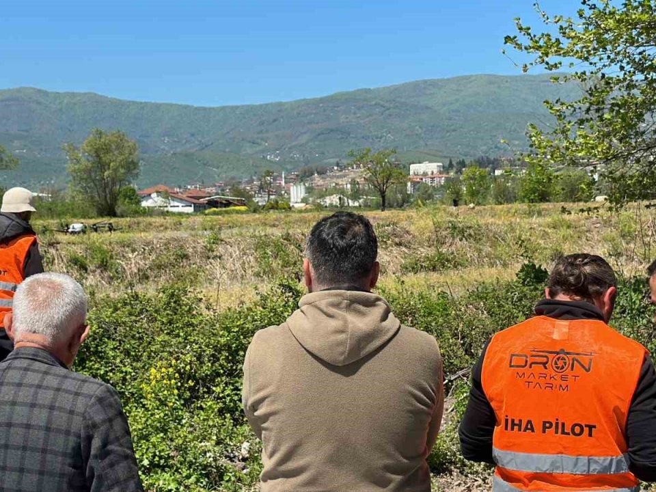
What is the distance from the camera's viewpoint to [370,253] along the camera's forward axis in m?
3.01

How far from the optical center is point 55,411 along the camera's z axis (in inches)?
103

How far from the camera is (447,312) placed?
972 centimetres

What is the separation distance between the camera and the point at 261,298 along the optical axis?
985 centimetres

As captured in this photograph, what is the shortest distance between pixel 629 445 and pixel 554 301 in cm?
72

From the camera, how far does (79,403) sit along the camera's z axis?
2639 mm

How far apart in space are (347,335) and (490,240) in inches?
774

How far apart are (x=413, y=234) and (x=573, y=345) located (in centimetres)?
2002

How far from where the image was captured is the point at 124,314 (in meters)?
9.69

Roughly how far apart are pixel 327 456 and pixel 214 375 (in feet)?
18.9

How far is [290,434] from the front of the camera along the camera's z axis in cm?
280

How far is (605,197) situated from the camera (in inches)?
431

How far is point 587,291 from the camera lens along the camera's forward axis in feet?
10.3

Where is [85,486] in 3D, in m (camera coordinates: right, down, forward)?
(-0.96, 0.95, 2.69)

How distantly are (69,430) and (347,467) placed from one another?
111 centimetres

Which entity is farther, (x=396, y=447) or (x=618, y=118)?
(x=618, y=118)

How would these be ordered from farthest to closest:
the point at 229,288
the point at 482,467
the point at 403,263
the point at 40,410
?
1. the point at 403,263
2. the point at 229,288
3. the point at 482,467
4. the point at 40,410

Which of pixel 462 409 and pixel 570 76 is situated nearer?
pixel 462 409

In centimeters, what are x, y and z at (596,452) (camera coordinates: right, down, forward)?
(118, 91, 283)

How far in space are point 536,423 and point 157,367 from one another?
19.9ft

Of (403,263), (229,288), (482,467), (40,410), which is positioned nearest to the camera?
(40,410)

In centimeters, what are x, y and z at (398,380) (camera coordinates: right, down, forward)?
(30, 58, 282)
